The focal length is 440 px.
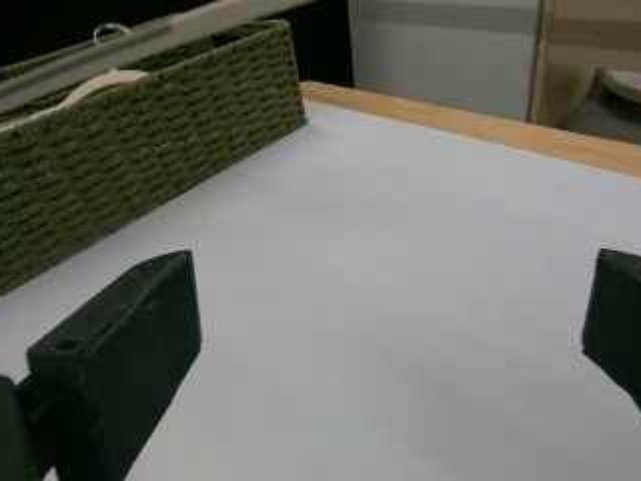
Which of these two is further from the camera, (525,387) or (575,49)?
(575,49)

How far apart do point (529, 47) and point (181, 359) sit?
154.8 centimetres

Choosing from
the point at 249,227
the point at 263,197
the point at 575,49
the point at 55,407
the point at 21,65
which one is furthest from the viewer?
the point at 575,49

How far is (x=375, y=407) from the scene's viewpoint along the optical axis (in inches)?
9.64

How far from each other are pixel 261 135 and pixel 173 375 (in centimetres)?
45.7

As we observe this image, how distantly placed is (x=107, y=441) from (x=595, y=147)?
1.665 ft

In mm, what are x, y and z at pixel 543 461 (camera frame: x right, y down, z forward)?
(109, 109, 204)

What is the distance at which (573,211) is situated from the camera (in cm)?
33.8

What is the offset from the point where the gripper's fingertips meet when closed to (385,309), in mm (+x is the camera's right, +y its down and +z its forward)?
(28, 41, 188)

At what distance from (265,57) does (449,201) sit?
0.264m

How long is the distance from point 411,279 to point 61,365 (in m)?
0.275

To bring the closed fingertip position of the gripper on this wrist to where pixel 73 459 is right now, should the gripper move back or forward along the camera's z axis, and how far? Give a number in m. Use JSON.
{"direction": "back", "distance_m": 0.046}

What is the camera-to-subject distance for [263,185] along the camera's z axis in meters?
0.458

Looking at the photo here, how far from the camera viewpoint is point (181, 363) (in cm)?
8.9

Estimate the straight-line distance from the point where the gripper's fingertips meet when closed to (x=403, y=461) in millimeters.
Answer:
153

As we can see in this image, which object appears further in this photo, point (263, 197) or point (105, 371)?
point (263, 197)

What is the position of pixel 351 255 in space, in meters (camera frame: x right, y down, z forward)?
(0.025, 0.012, 0.349)

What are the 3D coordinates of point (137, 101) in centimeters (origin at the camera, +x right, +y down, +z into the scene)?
(-16.8, -12.8, 41.3)

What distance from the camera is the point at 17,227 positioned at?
1.256 ft

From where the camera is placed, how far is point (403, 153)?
0.459 meters

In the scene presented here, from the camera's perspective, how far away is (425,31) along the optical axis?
1493mm

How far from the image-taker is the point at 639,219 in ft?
1.038

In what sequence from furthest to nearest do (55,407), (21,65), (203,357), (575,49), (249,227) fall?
(575,49) > (21,65) > (249,227) > (203,357) > (55,407)

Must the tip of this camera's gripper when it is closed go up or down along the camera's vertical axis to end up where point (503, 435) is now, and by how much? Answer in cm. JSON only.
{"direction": "down", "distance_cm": 9.5}

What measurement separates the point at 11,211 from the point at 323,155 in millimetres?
291

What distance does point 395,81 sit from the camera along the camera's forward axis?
167.7 cm

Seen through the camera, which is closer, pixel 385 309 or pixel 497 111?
pixel 385 309
